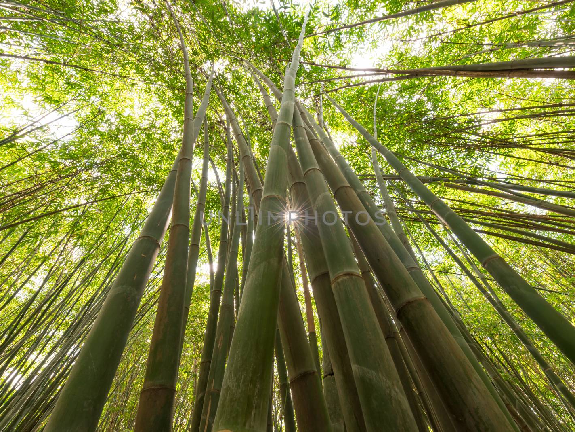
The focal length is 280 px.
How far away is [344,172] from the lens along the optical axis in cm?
176

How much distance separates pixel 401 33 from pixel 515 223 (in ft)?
8.49

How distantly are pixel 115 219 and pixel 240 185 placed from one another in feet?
10.9

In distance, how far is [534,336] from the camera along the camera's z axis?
13.2 feet

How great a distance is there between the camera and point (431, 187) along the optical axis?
13.2ft

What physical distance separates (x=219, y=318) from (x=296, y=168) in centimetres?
94

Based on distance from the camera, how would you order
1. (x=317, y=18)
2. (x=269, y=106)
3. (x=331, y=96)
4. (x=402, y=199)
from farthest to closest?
(x=331, y=96)
(x=317, y=18)
(x=402, y=199)
(x=269, y=106)

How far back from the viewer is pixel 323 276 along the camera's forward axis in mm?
1147

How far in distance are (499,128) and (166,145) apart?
4.92 m

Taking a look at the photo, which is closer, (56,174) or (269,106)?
(269,106)

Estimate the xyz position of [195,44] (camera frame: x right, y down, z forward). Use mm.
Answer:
(-1137, -2115, 3457)

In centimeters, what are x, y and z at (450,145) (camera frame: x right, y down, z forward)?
(196, -84, 332)

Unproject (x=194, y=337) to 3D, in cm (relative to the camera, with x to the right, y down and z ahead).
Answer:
(-157, 206, 473)

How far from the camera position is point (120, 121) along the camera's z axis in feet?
13.8

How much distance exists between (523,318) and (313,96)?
467cm

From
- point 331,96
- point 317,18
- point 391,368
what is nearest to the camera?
point 391,368

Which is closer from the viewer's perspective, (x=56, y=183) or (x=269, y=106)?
(x=269, y=106)

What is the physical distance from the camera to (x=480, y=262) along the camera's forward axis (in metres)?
1.14

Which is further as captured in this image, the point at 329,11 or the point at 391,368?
the point at 329,11

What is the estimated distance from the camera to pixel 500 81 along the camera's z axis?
335cm

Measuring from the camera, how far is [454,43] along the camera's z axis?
2.57 meters

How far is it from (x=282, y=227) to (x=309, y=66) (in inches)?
135

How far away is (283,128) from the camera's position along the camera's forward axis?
127 centimetres
